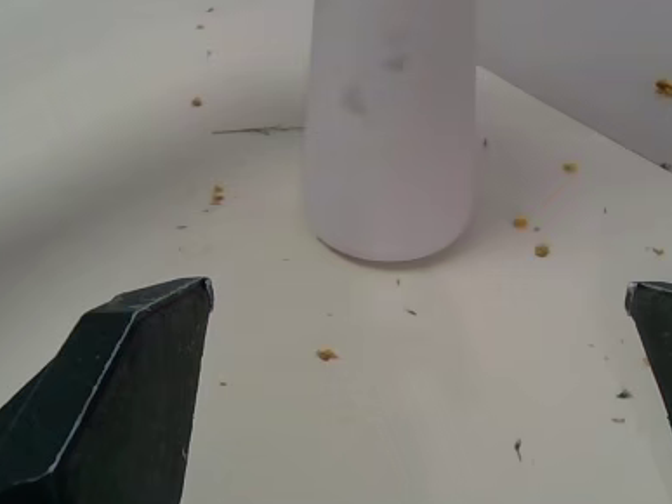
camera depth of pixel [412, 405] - 0.256 metres.
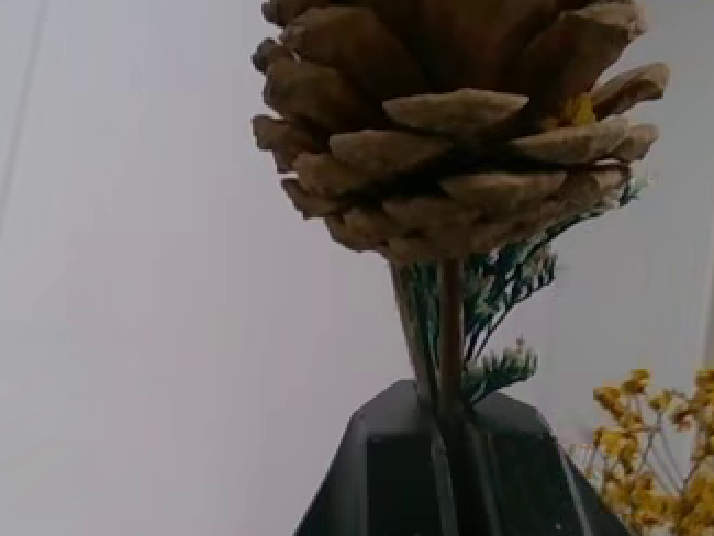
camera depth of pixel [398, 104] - 0.082 metres.
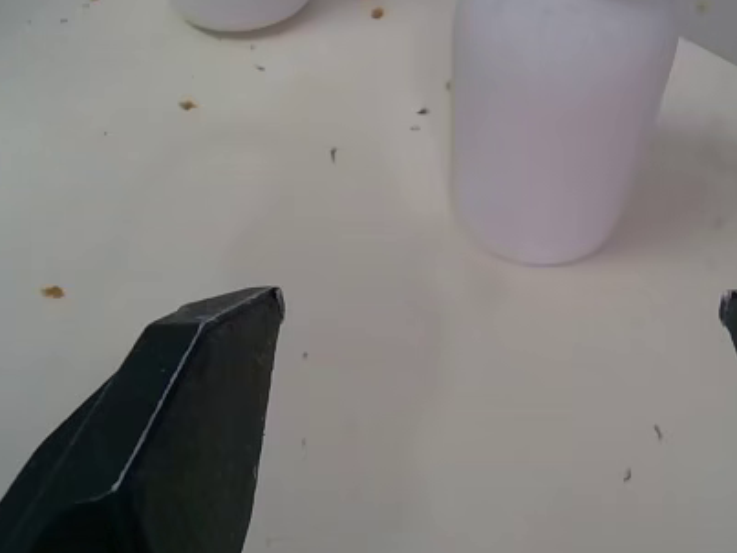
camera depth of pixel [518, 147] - 0.241 metres.
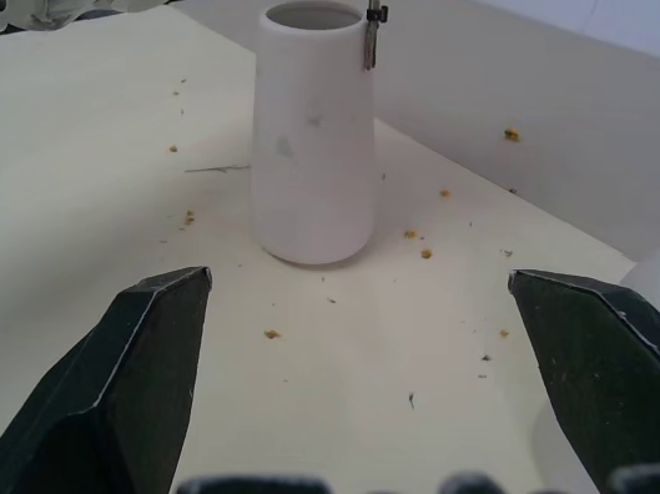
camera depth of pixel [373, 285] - 0.301 metres.
